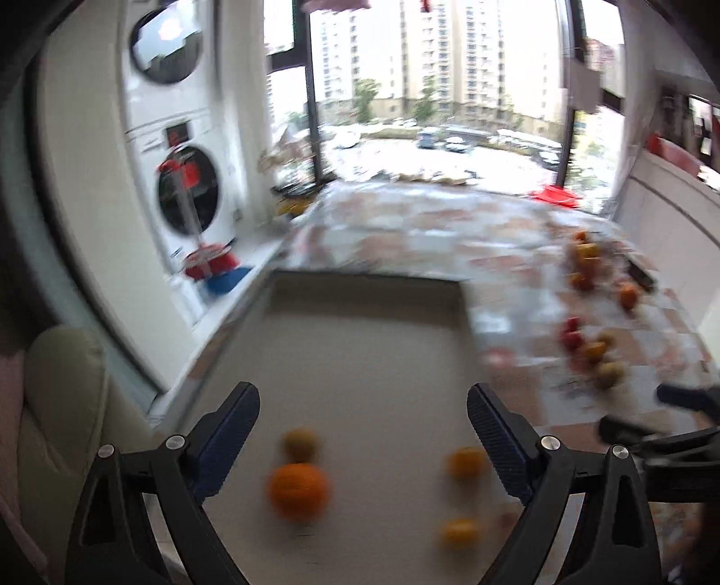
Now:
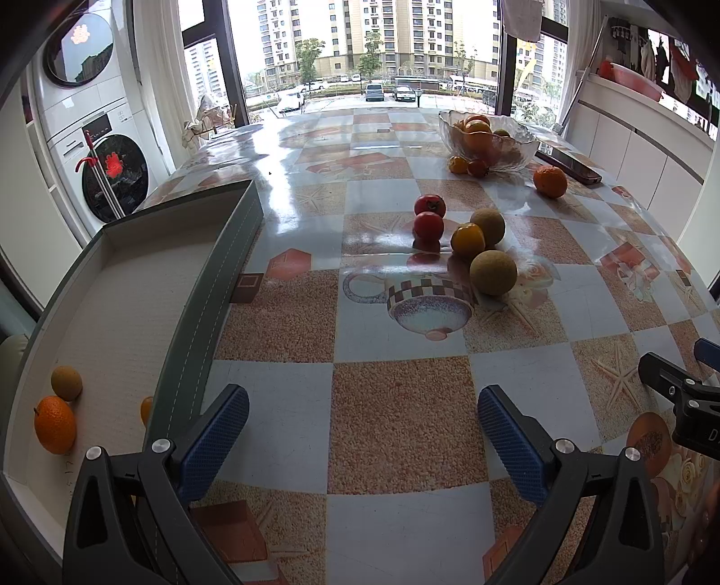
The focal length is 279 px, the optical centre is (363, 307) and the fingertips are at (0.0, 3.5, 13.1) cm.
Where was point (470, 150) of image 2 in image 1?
[580, 266]
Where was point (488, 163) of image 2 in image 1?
[591, 278]
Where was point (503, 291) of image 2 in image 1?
[611, 386]
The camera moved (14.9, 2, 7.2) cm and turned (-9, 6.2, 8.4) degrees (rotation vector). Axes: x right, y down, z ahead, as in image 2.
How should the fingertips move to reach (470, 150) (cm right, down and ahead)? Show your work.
Same point in image 1: (580, 266)
Lens distortion: too large to triangulate
Estimated depth ≈ 24.7 cm
Right of the camera ≈ 11.5 cm
Down from the camera ≈ -16.9 cm
Offset = (right, down, depth) - fingertips = (11.5, -16.9, 24.7) - (0.0, 3.5, 13.1) = (11.5, -20.4, 11.6) cm
Between the fingers? no
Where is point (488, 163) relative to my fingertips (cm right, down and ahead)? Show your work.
Same point in image 1: (591, 278)
Lens distortion: too large to triangulate
Estimated depth ≈ 25.1 cm
Right of the camera ≈ 13.6 cm
Down from the camera ≈ -15.7 cm
Offset = (right, down, depth) - fingertips = (13.6, -15.7, 25.1) - (0.0, 3.5, 13.1) = (13.6, -19.2, 12.0) cm
Between the fingers? no
